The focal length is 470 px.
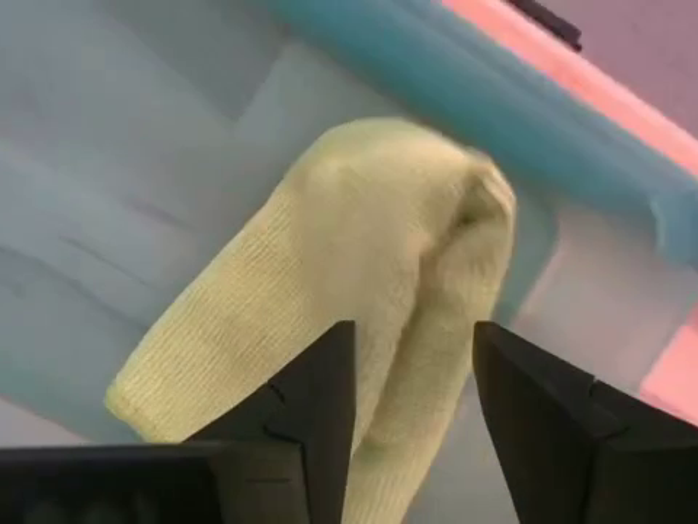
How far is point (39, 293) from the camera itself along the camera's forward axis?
0.18 m

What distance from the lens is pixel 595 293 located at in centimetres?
18.7

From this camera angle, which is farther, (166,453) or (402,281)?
(402,281)

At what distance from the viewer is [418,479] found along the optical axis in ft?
0.52

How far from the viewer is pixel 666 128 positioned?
18.0 cm

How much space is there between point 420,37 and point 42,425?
0.20m

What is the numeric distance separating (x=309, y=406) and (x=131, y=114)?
0.15 m

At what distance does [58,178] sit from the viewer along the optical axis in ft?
0.58

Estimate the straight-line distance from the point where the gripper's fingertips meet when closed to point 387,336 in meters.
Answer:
0.04

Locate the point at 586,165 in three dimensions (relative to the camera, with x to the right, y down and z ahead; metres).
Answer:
(0.094, -0.038, 0.180)

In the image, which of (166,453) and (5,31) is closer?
(166,453)

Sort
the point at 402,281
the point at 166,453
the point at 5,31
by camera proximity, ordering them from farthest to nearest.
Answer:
the point at 5,31 > the point at 402,281 > the point at 166,453

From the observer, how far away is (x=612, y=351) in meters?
0.19

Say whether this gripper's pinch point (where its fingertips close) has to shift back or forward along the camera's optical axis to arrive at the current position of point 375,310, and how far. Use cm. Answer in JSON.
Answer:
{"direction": "forward", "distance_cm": 3.8}

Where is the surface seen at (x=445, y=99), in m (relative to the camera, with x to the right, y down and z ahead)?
(0.037, -0.061, 0.176)

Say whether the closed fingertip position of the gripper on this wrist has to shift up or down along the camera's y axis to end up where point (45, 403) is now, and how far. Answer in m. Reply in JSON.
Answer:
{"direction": "down", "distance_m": 0.035}

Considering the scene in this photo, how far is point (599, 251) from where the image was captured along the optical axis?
185mm

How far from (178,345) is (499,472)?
5.40 inches

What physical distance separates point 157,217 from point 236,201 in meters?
0.03

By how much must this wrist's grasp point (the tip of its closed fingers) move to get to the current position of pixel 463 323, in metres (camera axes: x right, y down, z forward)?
(0.019, 0.002, 0.043)

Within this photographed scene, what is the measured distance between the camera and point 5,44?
0.17 metres

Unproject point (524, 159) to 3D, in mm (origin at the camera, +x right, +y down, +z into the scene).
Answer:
(68, -40, 179)

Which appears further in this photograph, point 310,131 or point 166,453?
point 310,131

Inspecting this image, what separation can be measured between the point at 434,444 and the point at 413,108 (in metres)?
0.12

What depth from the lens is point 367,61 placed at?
0.17m

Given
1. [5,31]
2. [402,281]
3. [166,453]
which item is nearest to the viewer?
[166,453]

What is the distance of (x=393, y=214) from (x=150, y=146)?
0.10m
